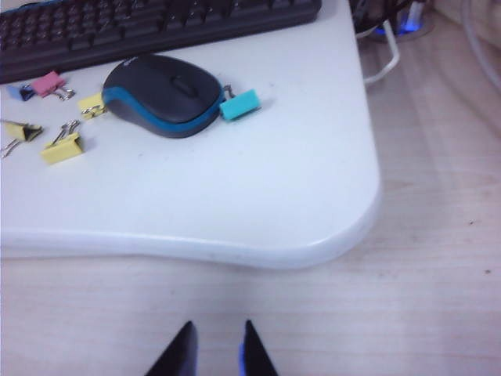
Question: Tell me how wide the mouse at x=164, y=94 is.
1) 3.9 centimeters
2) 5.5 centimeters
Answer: 2

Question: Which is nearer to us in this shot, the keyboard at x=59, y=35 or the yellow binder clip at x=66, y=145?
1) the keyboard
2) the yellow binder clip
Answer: 2

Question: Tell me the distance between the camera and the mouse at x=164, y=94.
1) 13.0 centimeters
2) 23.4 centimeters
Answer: 2

